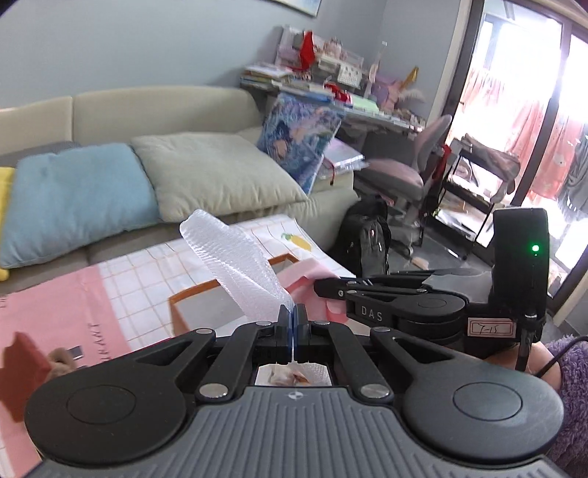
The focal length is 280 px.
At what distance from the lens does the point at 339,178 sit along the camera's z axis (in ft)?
3.55

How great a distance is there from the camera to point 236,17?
1.10 metres

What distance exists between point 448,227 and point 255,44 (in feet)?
5.95

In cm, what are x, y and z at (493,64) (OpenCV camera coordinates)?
(194.8, -178.1, 170.7)

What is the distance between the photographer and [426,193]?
1.49 meters

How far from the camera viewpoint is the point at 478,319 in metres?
0.12

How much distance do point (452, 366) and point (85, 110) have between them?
4.288ft

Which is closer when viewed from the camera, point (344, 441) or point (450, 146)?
point (344, 441)

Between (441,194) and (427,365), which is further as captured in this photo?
(441,194)

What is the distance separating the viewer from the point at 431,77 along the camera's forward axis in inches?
64.15

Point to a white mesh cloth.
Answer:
(235, 264)

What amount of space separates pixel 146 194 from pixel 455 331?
0.64 metres

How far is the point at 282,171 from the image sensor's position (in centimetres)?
82.5

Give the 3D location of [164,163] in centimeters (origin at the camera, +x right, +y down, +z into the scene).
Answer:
(-33.9, -21.2, 63.3)

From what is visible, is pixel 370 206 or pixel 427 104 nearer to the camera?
pixel 370 206

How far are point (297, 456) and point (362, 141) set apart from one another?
2368 mm

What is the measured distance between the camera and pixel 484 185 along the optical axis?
208.5cm

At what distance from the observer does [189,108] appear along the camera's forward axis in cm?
111.9
